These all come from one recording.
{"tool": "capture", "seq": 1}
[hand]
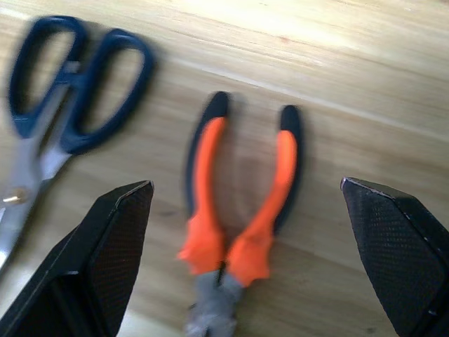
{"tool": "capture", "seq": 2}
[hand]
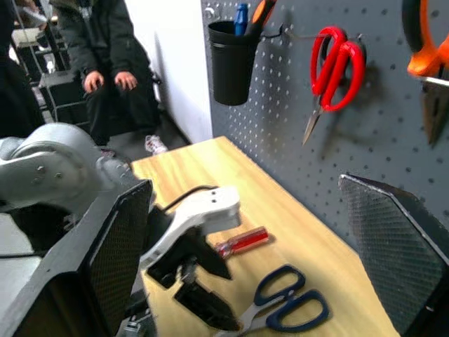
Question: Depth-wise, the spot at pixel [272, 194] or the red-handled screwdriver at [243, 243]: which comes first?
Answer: Closer: the red-handled screwdriver at [243, 243]

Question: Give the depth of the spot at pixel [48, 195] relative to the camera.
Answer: Approximately 8.8 in.

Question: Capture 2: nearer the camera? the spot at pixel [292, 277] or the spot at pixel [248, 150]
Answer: The spot at pixel [292, 277], it seems.

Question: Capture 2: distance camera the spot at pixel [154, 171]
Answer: Somewhere near 25.3 in.

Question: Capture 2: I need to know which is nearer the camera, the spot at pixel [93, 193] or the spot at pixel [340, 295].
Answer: Pretty sure it's the spot at pixel [93, 193].

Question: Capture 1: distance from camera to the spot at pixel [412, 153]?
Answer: About 5.9 in from the camera.

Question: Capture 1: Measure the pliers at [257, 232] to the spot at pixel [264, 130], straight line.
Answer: Around 2.4 in.

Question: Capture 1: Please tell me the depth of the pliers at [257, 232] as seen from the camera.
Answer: It's roughly 4.9 in from the lens.

